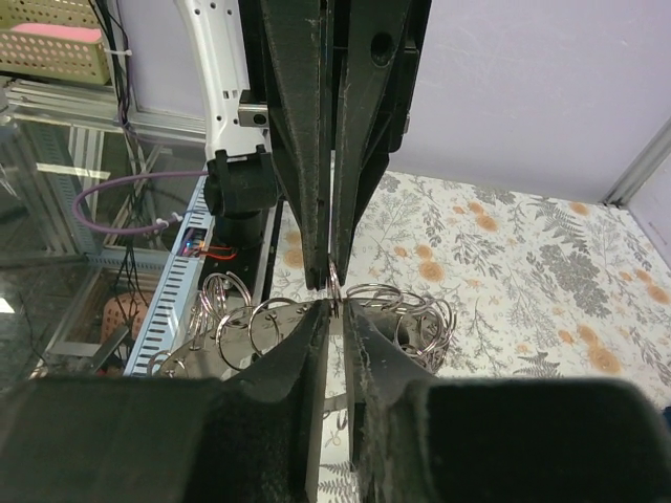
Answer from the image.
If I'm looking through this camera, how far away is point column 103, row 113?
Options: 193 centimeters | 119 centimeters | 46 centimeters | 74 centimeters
74 centimeters
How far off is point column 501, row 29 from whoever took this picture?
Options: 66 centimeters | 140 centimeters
66 centimeters
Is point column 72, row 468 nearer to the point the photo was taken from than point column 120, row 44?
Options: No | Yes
Yes
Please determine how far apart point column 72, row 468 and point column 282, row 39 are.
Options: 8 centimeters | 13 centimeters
13 centimeters
